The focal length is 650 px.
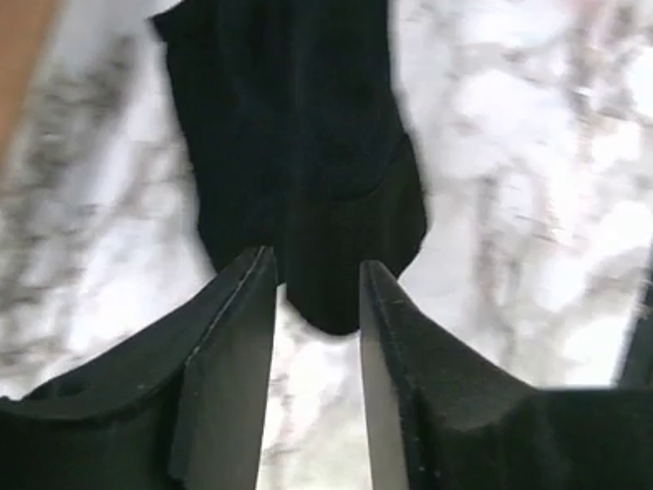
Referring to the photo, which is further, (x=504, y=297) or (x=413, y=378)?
(x=504, y=297)

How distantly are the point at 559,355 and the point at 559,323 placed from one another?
19mm

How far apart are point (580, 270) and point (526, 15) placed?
17.5 centimetres

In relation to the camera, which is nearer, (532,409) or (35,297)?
(532,409)

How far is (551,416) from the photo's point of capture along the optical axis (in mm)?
34

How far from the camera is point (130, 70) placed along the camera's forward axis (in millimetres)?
440

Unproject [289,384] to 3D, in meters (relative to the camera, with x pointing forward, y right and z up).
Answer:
(0.416, -0.023, -0.087)

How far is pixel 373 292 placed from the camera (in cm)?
11.5

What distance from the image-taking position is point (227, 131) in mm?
414

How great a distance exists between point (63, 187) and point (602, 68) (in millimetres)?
370

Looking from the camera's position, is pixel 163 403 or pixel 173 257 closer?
pixel 163 403

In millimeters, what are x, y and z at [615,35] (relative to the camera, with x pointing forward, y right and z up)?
(426, 196, 142)

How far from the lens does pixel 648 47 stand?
0.424 meters

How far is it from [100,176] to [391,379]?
0.393m

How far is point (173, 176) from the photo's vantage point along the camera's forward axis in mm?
432

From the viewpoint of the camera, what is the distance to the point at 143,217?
430 millimetres

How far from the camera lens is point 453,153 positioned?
424mm

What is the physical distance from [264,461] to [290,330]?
0.081 meters

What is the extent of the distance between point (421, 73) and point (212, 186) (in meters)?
0.158

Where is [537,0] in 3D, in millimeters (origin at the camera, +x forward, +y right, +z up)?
(431, 145, 167)

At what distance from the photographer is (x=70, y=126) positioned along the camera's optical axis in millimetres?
438

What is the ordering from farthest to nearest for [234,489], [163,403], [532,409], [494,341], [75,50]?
[75,50]
[494,341]
[234,489]
[163,403]
[532,409]

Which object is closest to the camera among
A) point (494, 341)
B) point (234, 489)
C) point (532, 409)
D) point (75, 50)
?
point (532, 409)
